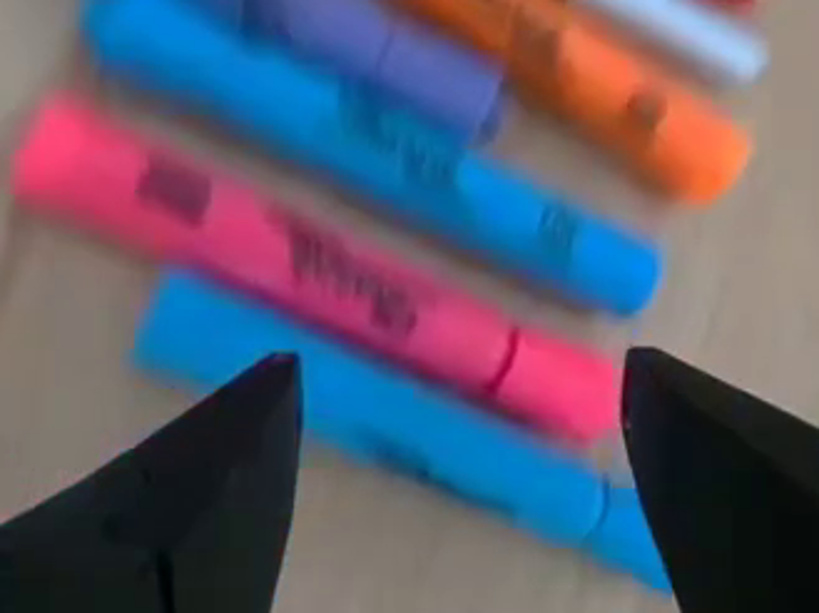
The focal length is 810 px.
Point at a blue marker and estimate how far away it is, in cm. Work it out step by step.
Position in the image: (374, 417)
Edge pixels: (398, 470), (432, 390)
Apparent span = sqrt((432 - 398)**2 + (470 - 390)**2) = 87 px
Physical span ~ 1.6 cm
Depth = focal length * physical span / apparent span = 810 * 1.6 / 87 = 14.9 cm
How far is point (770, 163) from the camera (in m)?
0.191
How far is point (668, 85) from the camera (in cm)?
16.8
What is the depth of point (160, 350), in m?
0.135
